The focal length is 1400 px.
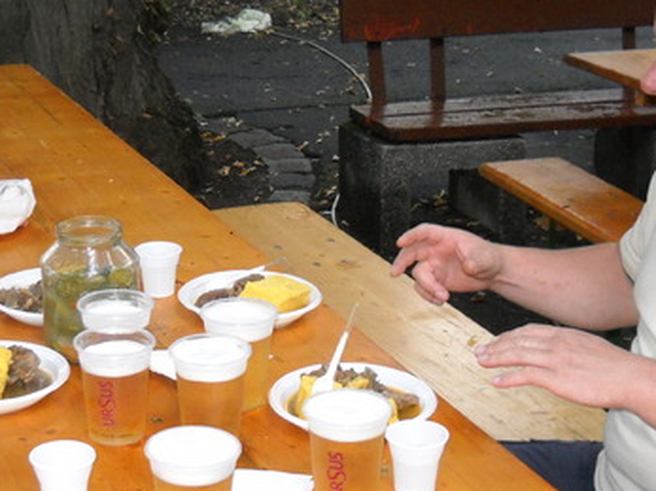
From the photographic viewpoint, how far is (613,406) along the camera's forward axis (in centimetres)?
233

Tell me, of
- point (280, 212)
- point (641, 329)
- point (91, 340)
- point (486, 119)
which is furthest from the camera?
point (486, 119)

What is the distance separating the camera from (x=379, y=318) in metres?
4.01

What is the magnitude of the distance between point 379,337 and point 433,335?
0.58ft

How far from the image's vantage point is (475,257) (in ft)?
9.99

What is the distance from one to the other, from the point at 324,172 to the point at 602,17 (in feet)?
5.72

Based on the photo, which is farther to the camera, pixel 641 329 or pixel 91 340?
pixel 641 329

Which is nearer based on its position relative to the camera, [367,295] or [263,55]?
[367,295]

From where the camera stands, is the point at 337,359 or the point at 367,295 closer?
the point at 337,359

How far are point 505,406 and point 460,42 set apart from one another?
7839mm

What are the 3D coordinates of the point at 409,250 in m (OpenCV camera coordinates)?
(0.18, 0.01, 3.05)

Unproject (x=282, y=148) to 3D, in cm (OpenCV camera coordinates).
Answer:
(-26, -56, 804)

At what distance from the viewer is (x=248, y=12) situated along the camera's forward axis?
1186cm

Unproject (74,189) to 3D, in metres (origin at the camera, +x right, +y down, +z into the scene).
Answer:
(-0.69, -0.15, 3.80)

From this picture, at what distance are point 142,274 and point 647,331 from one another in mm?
1053

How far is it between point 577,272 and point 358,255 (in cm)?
150

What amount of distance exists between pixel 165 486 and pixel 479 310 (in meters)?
3.79

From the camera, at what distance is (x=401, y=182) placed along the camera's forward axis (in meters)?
6.24

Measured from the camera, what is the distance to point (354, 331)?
2.96m

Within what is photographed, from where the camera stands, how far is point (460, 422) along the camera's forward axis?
251 cm

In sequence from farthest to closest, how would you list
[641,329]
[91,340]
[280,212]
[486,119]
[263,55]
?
[263,55], [486,119], [280,212], [641,329], [91,340]

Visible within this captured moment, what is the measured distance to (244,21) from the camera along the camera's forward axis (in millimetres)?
11666

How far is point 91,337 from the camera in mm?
2340
